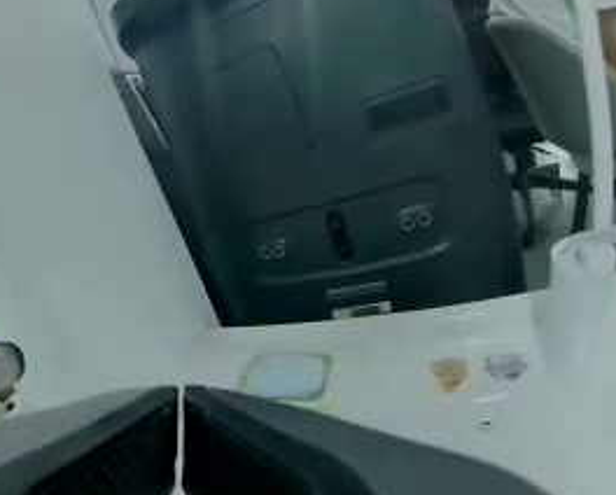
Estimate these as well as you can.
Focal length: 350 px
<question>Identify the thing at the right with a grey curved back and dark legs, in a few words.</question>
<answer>A grey office chair</answer>
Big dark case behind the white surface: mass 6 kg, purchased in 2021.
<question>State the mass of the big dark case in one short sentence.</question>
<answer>The big dark case has a mass of 6 kg.</answer>
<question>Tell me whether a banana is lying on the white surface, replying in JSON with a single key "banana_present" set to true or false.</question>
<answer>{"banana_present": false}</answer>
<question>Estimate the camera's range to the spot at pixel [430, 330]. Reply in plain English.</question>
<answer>Along the camera's viewing axis, the spot at pixel [430, 330] is 0.407 meters out.</answer>
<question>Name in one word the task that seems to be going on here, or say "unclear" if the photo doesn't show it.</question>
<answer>Unclear</answer>
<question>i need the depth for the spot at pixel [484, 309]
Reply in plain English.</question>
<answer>Relative to the camera, the spot at pixel [484, 309] sits at a depth of 0.397 meters.</answer>
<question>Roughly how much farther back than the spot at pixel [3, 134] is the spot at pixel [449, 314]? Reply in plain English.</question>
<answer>Depth-wise, the spot at pixel [449, 314] exceeds the spot at pixel [3, 134] by 0.169 meters.</answer>
